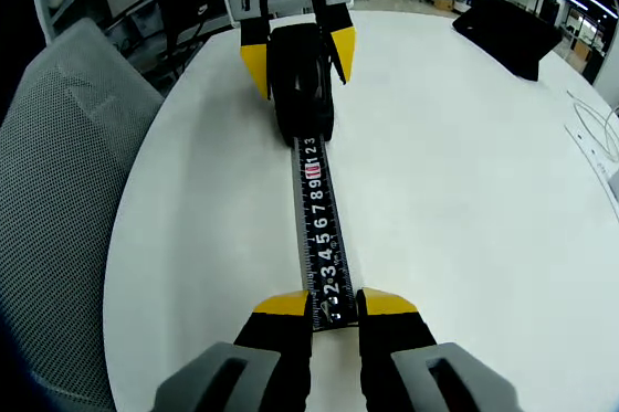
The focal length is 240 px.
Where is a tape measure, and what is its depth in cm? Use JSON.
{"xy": [327, 281], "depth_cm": 12.0}
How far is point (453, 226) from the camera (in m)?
0.14
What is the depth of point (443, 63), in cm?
28.3
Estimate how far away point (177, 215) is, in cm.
15.7
